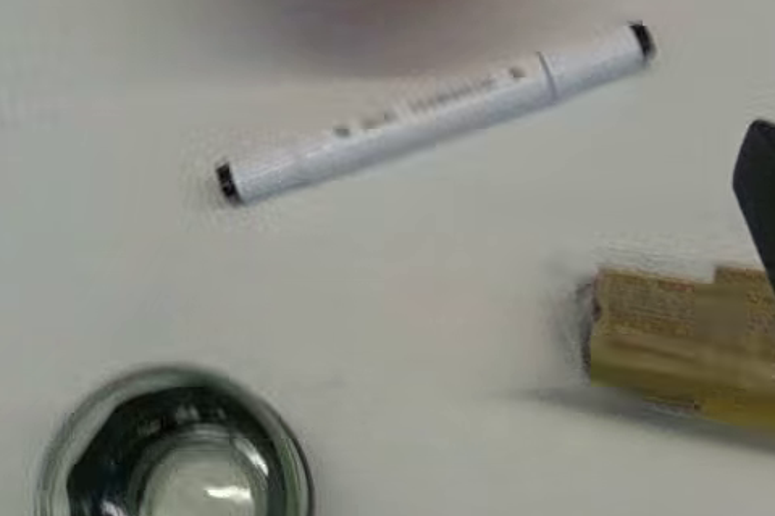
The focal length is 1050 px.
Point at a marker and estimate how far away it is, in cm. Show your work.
Pixel: (543, 78)
Edge pixels: (221, 191), (652, 40)
Size in the image = sqrt((652 - 221)^2 + (191 - 40)^2) = 457 px
Real size: about 16.0 cm
Distance from the camera = focal length * real size / size in the image = 1050 * 16.0 / 457 = 36.8 cm
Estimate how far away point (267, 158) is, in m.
0.371
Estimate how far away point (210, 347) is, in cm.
35.8
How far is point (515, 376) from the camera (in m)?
0.337
